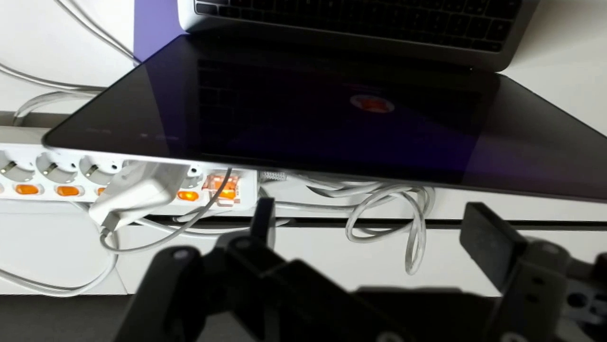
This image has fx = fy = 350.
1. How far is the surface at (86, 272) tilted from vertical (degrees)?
90
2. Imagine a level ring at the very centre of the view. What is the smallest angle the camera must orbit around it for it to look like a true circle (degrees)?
36
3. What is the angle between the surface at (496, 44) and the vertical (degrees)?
88
